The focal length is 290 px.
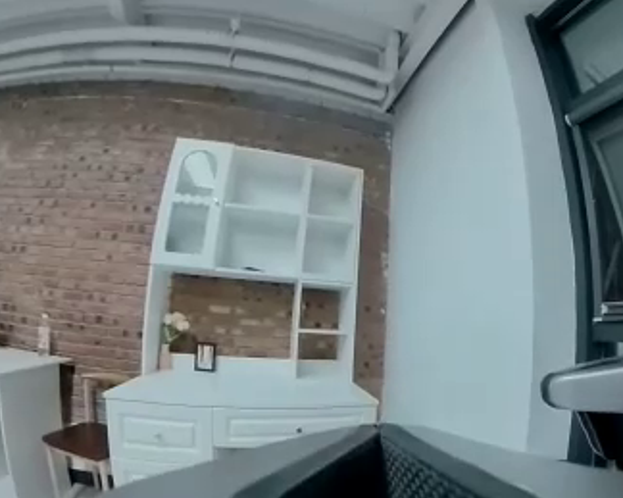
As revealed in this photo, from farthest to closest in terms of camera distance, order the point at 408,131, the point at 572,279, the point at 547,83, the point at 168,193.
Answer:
the point at 408,131, the point at 168,193, the point at 547,83, the point at 572,279

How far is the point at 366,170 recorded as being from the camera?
2.01 metres

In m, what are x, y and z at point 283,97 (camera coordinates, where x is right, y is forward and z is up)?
(-0.225, 2.025, 1.085)

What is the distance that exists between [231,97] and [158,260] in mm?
1261

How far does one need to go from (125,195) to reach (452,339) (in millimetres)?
1964

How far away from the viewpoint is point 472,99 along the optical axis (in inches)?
44.77

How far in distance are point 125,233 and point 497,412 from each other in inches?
80.54

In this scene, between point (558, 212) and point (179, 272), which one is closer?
point (558, 212)

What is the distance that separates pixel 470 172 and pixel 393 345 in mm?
1078

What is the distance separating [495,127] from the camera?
961 mm

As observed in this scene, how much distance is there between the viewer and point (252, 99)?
1.98 meters

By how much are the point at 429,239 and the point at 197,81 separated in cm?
185.8

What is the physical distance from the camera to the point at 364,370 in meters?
1.69

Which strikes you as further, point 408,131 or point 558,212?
point 408,131

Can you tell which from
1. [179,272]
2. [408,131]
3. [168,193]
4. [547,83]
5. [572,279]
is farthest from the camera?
[408,131]

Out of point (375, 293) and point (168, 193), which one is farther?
point (375, 293)

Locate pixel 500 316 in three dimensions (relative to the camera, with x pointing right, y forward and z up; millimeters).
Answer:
(625, 813, -217)

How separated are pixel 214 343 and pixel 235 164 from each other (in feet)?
3.17

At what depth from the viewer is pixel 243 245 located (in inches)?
66.26

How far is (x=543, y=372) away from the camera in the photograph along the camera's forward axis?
64.3cm

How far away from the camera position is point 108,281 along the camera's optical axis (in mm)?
1588

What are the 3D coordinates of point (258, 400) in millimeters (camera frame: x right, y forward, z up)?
(-217, 1016, -563)

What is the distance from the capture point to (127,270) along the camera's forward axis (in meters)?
1.62
